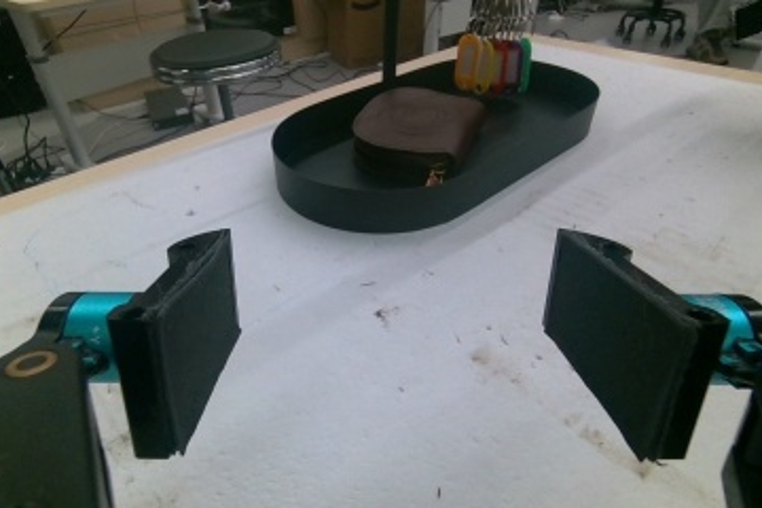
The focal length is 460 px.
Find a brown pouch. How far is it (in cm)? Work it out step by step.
Position in the image: (415, 128)
Edges: (354, 123), (470, 148)
Apparent size = √((470 − 354)² + (148 − 123)²) = 119 px
Real size ≈ 8.5 cm
Depth = focal length × real size / apparent size = 460 × 8.5 / 119 = 32.9 cm
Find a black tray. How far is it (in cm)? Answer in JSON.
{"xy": [310, 180], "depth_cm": 27.1}
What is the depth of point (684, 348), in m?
0.068
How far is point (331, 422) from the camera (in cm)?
17.5
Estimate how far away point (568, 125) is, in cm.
33.8
